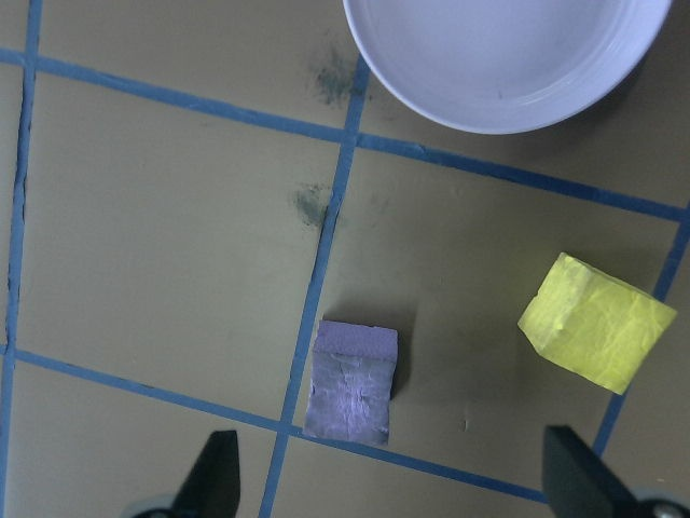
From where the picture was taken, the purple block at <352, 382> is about 330 mm away.
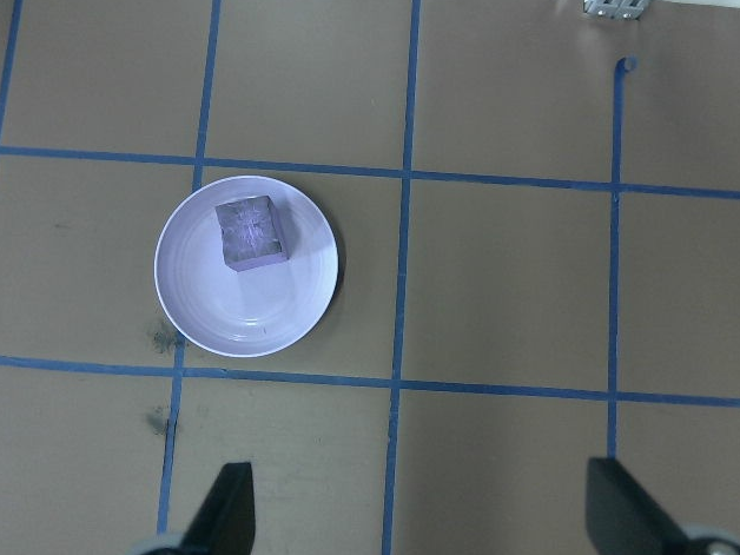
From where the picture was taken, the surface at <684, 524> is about 587 mm away.
